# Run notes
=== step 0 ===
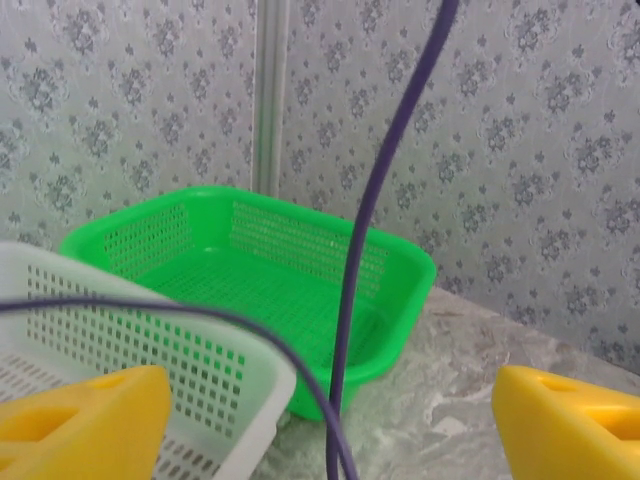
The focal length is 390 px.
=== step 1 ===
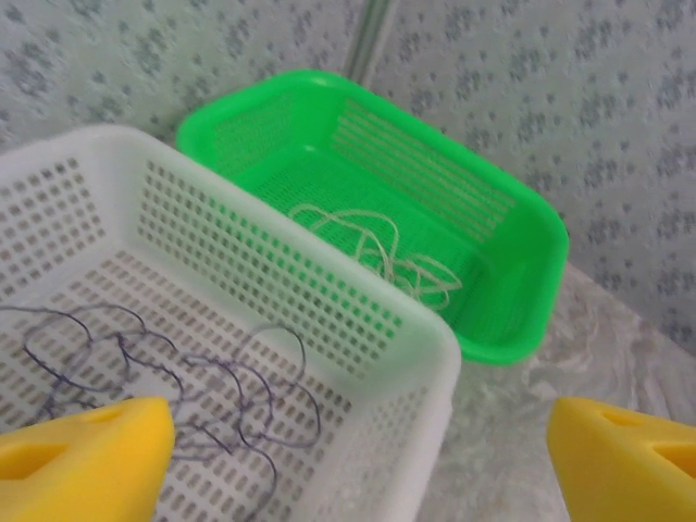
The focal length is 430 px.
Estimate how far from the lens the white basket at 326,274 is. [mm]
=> The image puts the white basket at 326,274 at a depth of 336 mm.
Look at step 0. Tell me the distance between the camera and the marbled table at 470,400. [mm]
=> The image puts the marbled table at 470,400 at a depth of 408 mm.
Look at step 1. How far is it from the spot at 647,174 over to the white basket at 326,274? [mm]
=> The straight-line distance between the spot at 647,174 and the white basket at 326,274 is 479 mm.
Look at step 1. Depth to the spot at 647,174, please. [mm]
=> The distance from the camera to the spot at 647,174 is 554 mm.
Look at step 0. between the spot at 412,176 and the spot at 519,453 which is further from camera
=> Between the spot at 412,176 and the spot at 519,453, the more distant from the lens is the spot at 412,176.
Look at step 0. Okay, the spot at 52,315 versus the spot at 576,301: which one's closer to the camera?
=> Out of the spot at 52,315 and the spot at 576,301, closest to the camera is the spot at 52,315.
